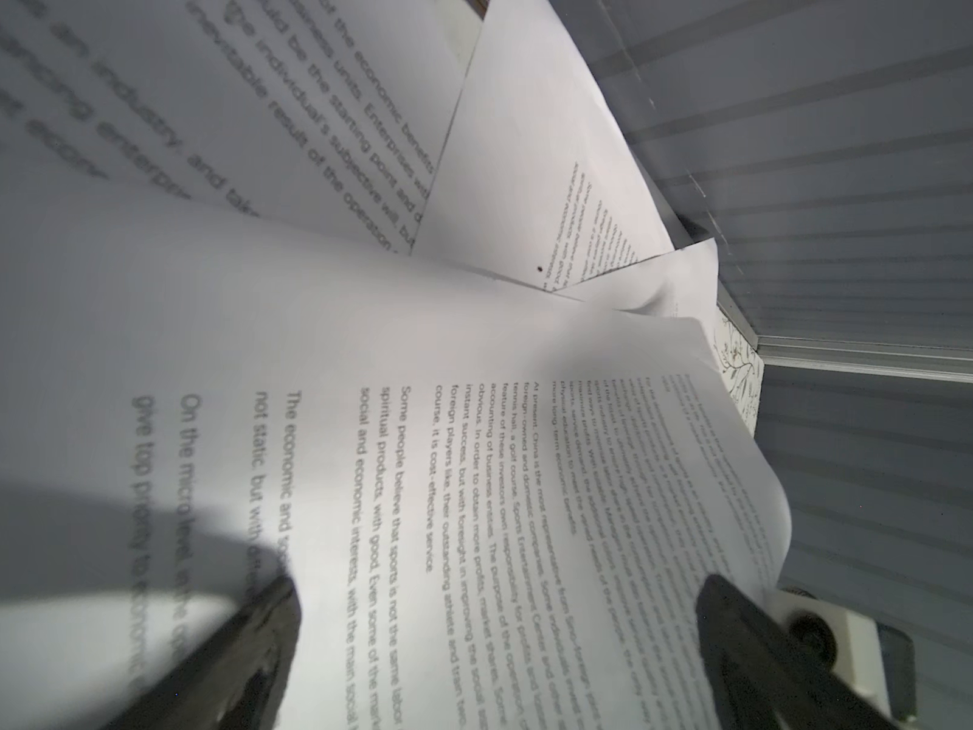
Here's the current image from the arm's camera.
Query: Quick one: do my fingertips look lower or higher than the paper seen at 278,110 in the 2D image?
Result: lower
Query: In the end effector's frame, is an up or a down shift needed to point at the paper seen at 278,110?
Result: up
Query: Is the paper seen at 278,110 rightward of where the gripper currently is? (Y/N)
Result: N
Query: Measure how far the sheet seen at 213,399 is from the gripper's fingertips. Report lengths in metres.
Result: 0.071 metres
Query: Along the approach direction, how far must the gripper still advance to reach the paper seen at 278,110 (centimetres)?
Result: 3.5 centimetres
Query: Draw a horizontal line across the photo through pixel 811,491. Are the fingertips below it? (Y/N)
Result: Y
